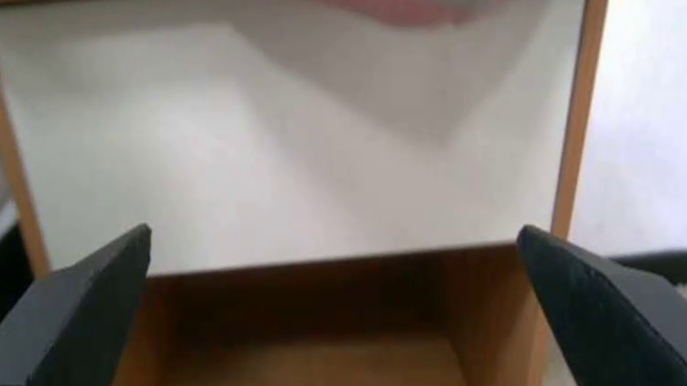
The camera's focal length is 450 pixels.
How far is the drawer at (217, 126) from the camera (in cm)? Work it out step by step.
Actual span ≈ 35.2 cm
Endpoints: (18, 145), (570, 94)
Span in the image = sqrt((570 - 18)^2 + (145 - 94)^2) = 554 px
Distance = focal length * actual span / span in the image = 450 * 35.2 / 554 = 28.6 cm
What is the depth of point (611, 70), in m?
0.594
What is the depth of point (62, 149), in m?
0.286
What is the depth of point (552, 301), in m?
0.107
